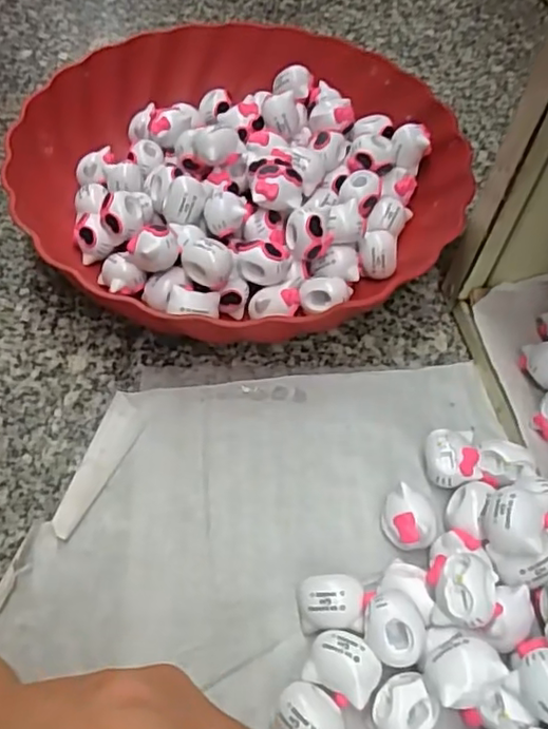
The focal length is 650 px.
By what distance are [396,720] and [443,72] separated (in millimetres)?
440

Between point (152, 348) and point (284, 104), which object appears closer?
point (152, 348)

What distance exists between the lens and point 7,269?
356mm

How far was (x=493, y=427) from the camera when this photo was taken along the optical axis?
1.014ft

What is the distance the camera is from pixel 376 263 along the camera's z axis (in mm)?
344

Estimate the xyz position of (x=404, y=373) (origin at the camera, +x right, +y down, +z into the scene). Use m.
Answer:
(0.063, 0.005, 0.321)

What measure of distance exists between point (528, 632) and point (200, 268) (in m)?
0.203

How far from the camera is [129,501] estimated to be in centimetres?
27.7

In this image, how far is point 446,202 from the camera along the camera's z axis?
35.9 cm

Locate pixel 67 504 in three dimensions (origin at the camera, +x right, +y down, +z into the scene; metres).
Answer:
(-0.088, 0.060, 0.271)

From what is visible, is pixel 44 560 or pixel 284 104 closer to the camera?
pixel 44 560

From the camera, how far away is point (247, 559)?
0.265 m

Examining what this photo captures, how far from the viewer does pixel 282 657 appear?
246 mm

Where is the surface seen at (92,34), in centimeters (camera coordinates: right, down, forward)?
(-14.4, -26.1, 51.1)

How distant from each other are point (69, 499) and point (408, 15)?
47.3 centimetres

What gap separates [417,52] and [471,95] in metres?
0.065

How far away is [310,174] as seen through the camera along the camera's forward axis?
0.359 meters

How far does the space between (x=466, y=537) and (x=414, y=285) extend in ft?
0.497

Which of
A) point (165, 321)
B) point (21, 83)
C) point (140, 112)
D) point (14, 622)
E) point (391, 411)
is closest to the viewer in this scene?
point (14, 622)

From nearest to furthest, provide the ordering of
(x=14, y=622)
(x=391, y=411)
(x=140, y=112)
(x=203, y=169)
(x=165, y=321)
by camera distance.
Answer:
(x=14, y=622), (x=165, y=321), (x=391, y=411), (x=203, y=169), (x=140, y=112)

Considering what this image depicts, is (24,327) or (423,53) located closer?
(24,327)

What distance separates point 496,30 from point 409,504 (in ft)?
1.408

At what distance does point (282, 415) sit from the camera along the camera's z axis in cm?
30.7
